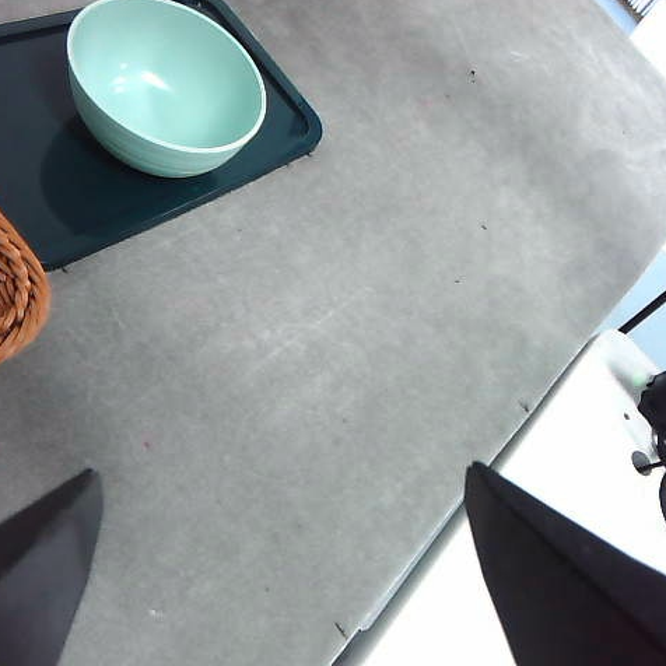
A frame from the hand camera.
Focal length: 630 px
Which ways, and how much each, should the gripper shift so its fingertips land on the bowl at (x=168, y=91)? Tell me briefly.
I'd say 8.2 cm to the left, 7.2 cm up and 36.4 cm forward.
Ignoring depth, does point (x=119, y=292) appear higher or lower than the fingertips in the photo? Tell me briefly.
Point (x=119, y=292) is higher in the photo.
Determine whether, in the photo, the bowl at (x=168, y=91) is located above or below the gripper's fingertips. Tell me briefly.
In the photo, the bowl at (x=168, y=91) is above the gripper's fingertips.
